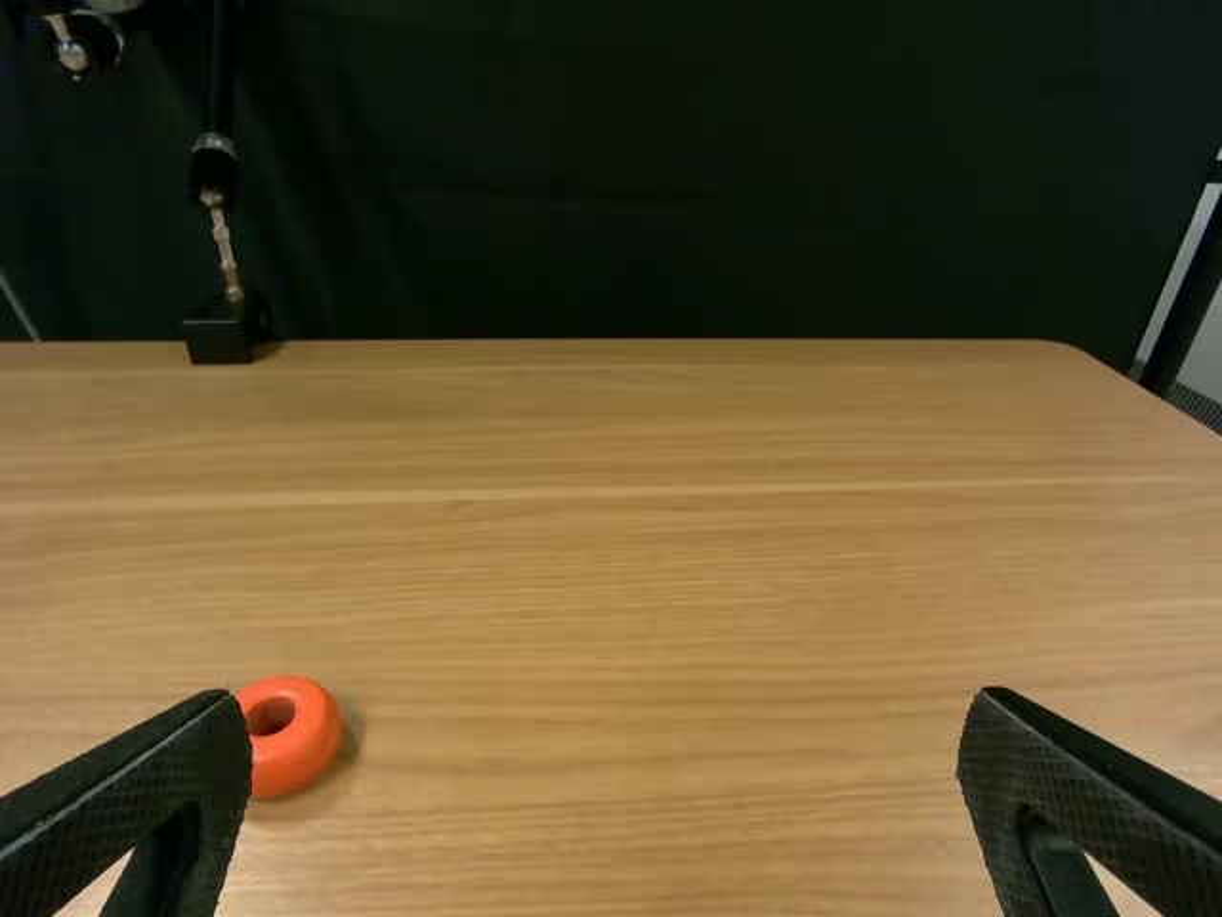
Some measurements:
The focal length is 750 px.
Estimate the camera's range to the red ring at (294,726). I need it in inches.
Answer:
10.0 inches.
